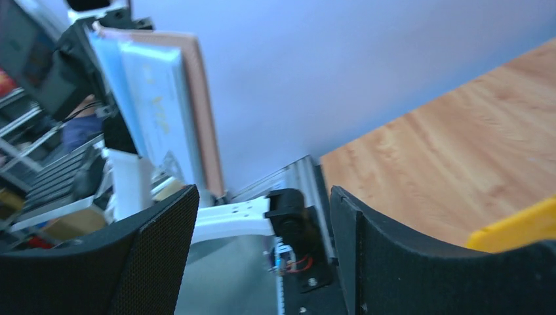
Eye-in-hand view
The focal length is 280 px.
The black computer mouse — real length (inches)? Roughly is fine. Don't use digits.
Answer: five inches
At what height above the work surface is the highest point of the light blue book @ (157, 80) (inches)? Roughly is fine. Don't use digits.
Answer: nineteen inches
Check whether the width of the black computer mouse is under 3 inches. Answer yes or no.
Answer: yes
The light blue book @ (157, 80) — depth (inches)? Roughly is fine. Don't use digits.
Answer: six inches
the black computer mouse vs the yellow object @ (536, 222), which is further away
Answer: the black computer mouse
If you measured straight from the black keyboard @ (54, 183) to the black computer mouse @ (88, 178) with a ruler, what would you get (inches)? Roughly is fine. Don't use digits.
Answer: eight inches
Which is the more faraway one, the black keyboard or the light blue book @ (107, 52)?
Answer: the black keyboard
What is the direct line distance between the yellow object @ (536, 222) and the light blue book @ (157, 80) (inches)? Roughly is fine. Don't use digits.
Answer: eighteen inches
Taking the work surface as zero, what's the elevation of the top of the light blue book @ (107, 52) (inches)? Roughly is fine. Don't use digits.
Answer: nineteen inches
